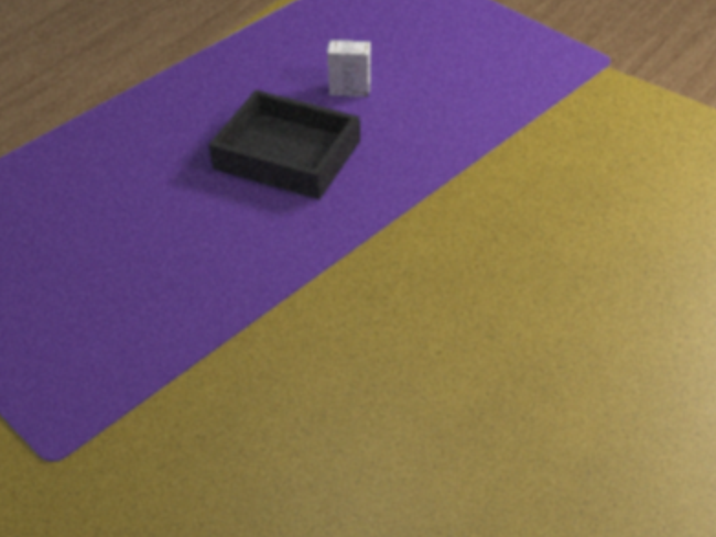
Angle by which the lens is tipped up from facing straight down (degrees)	44
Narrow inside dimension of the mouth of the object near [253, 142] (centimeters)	7.8
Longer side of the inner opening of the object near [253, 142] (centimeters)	9.7
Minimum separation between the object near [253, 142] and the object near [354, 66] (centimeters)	5.4
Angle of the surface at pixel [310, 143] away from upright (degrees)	90
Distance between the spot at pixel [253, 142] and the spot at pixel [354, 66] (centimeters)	12.6
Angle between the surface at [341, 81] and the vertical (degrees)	0
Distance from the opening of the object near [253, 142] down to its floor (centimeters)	2.3
